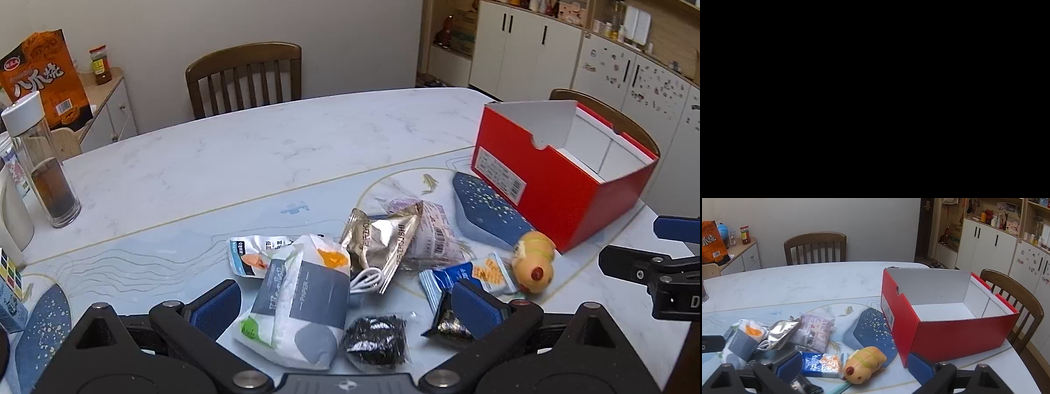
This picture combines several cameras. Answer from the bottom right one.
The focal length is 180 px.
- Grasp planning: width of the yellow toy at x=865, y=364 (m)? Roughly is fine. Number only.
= 0.05
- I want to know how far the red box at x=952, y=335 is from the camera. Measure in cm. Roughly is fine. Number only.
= 27
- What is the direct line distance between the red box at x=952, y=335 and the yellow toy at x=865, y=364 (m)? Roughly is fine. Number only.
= 0.16
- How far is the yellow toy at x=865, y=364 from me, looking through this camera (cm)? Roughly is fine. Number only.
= 27
